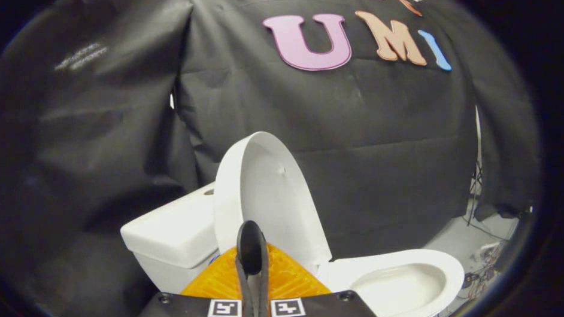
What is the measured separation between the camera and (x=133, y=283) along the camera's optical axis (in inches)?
7.37

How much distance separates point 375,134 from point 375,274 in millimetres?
527

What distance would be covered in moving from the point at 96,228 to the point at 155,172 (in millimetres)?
174

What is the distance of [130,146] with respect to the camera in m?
0.28

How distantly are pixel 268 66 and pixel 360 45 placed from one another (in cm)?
39.3

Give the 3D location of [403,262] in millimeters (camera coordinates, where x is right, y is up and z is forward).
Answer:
(344, -310, 380)

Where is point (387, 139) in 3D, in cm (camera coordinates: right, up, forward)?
(39.7, 8.8, 66.2)

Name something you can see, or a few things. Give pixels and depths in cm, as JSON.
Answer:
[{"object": "tank", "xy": [170, 234], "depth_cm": 15.0}]

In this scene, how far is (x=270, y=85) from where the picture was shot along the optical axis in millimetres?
621

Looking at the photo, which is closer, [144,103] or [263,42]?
[144,103]

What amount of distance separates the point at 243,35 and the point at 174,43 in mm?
259

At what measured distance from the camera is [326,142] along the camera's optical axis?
2.133 feet

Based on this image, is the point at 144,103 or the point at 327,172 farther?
the point at 327,172

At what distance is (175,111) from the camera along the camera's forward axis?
0.53 metres

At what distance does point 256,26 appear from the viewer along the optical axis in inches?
23.26

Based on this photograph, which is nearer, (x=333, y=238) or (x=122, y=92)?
(x=122, y=92)

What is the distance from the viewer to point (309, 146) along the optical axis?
0.65 m

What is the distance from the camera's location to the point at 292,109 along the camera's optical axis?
24.89 inches
